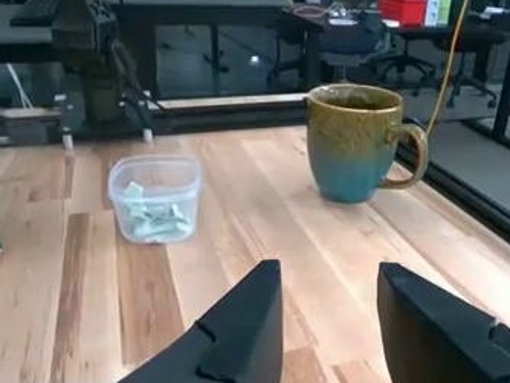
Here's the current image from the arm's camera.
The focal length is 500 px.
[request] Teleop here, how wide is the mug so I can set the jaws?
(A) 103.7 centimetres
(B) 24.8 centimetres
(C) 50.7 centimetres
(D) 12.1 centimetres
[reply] (D) 12.1 centimetres
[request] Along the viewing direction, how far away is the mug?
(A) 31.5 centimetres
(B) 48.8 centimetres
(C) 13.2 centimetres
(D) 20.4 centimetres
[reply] (B) 48.8 centimetres
